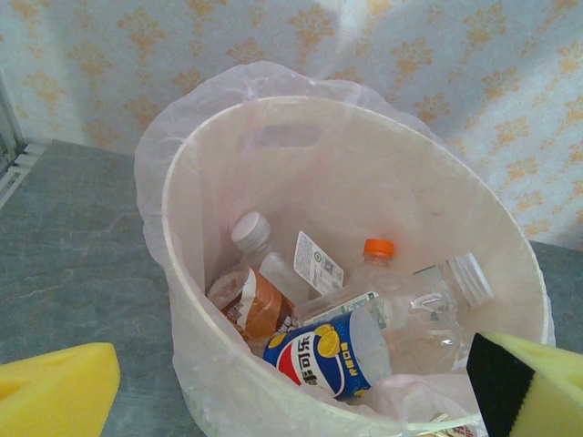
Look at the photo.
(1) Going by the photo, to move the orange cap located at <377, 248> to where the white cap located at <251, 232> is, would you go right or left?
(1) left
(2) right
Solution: 1
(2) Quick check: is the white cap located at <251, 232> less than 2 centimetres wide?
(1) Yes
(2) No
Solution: 2
